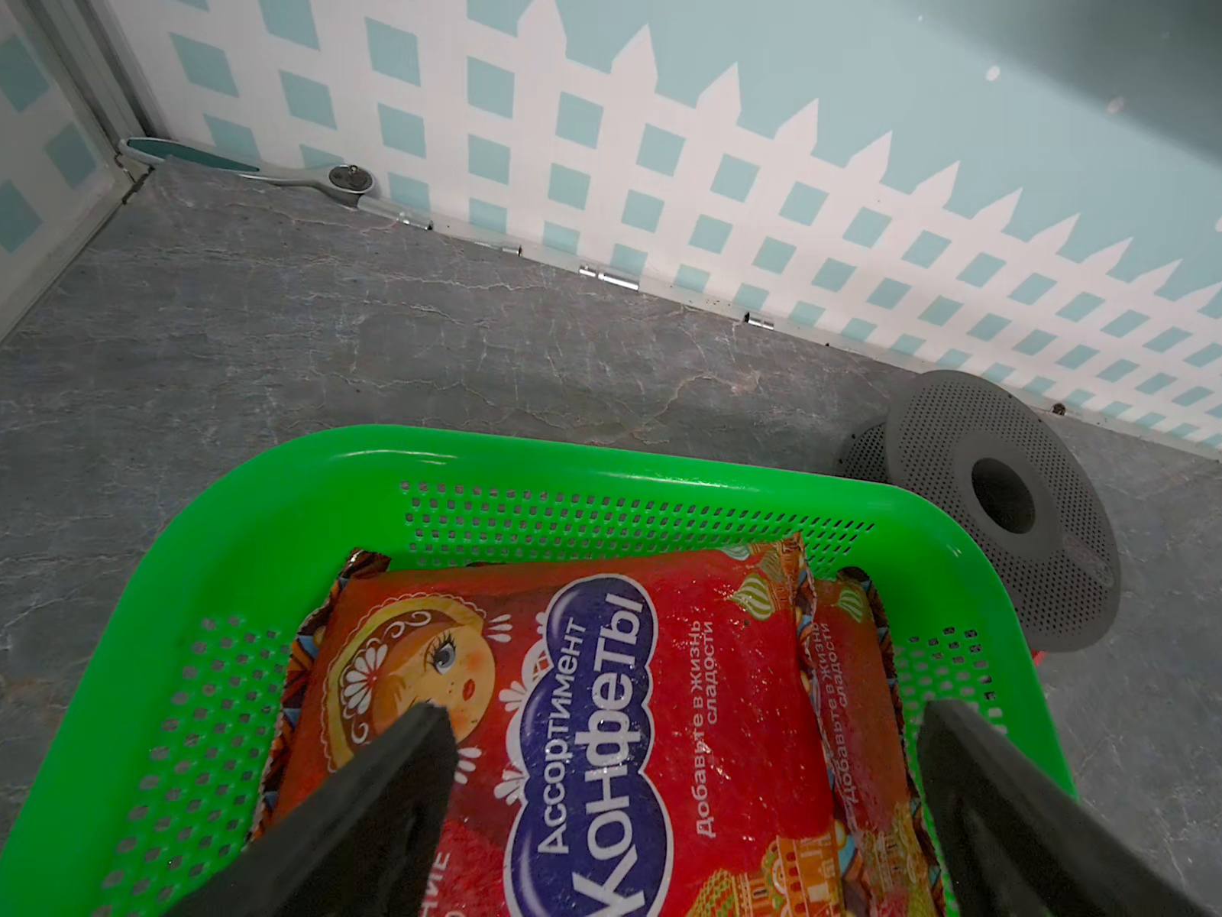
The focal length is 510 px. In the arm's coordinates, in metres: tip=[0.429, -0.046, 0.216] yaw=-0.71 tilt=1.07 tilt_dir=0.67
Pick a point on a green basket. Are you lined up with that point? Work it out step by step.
Green basket: at (139, 810)
Where the gripper would land if lowered straight down: (571, 768)
Error right in the image ≈ -0.130 m
Error up in the image ≈ -0.011 m
Image right, in the arm's axes = (cos(yaw), sin(yaw)) = (cos(-0.71), sin(-0.71)) = (0.758, -0.652)
Image up, in the arm's axes = (-sin(yaw), cos(yaw)) = (0.652, 0.758)
Move = error right × image right + error up × image up = -0.130 × (0.758, -0.652) + (-0.011) × (0.652, 0.758) = (-0.106, 0.076) m
Goal = tip + move = (0.429, -0.046) + (-0.106, 0.076) = (0.323, 0.030) m
Distance to move = √((-0.106)² + 0.076²) = 0.130 m
Lined up (within 0.02 m)? 0.130 ≥ 0.02, so no
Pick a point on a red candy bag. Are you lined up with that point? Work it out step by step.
Red candy bag: at (612, 676)
Where the gripper would land if lowered straight down: (571, 768)
Error right in the image ≈ 0.014 m
Error up in the image ≈ 0.032 m
Image right, in the arm's axes = (cos(yaw), sin(yaw)) = (cos(-0.71), sin(-0.71)) = (0.758, -0.652)
Image up, in the arm's axes = (-sin(yaw), cos(yaw)) = (0.652, 0.758)
Move = error right × image right + error up × image up = 0.014 × (0.758, -0.652) + 0.032 × (0.652, 0.758) = (0.031, 0.015) m
Goal = tip + move = (0.429, -0.046) + (0.031, 0.015) = (0.460, -0.031) m
Distance to move = √(0.031² + 0.015²) = 0.034 m
Lined up (within 0.02 m)? 0.034 ≥ 0.02, so no
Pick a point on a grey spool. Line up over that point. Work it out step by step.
Grey spool: at (974, 450)
Where the gripper would land if lowered straight down: (571, 768)
Error right in the image ≈ 0.269 m
Error up in the image ≈ 0.188 m
Image right, in the arm's axes = (cos(yaw), sin(yaw)) = (cos(-0.71), sin(-0.71)) = (0.758, -0.652)
Image up, in the arm's axes = (-sin(yaw), cos(yaw)) = (0.652, 0.758)
Move = error right × image right + error up × image up = 0.269 × (0.758, -0.652) + 0.188 × (0.652, 0.758) = (0.326, -0.033) m
Goal = tip + move = (0.429, -0.046) + (0.326, -0.033) = (0.755, -0.079) m
Distance to move = √(0.326² + (-0.033)²) = 0.328 m
Lined up before moving (within 0.02 m)? 0.328 ≥ 0.02, so no
